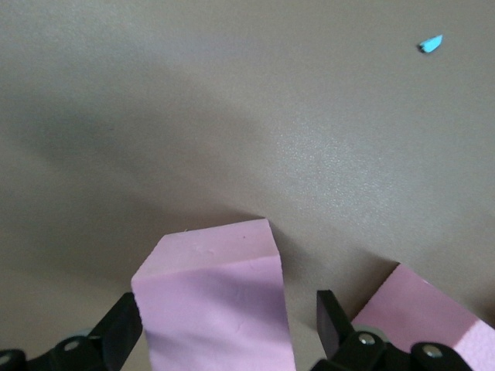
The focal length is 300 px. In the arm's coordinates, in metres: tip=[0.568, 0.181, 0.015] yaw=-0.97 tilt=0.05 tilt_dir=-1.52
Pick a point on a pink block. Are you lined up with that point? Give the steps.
Pink block: at (217, 302)
Spot straight below the gripper: (229, 295)
Gap right in the image ≈ -0.004 m
Gap up in the image ≈ 0.019 m (as if seen from straight overhead; perspective puts the point's pixel below the landing spot)
Image right, in the arm's axes = (cos(yaw), sin(yaw)) = (cos(-0.97), sin(-0.97)) = (0.565, -0.825)
Image up, in the arm's axes = (-sin(yaw), cos(yaw)) = (0.825, 0.565)
Move = gap right × image right + gap up × image up = -0.004 × (0.565, -0.825) + 0.019 × (0.825, 0.565) = (0.013, 0.014) m
Goal = tip + move = (0.568, 0.181) + (0.013, 0.014) = (0.581, 0.195) m
Distance to move = √(0.013² + 0.014²) = 0.019 m
Lined up (within 0.02 m)? 0.019 < 0.02, so yes
